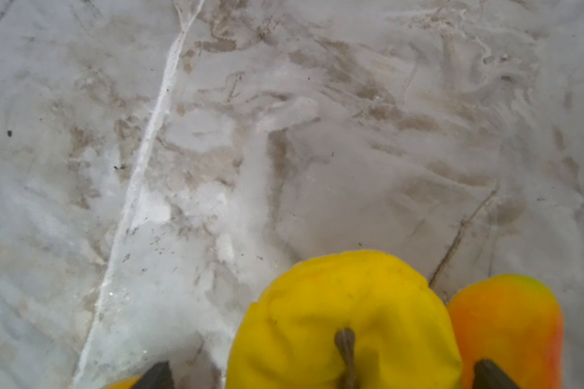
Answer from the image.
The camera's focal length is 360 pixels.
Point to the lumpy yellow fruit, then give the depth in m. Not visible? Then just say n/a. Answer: (346,374), 0.09 m
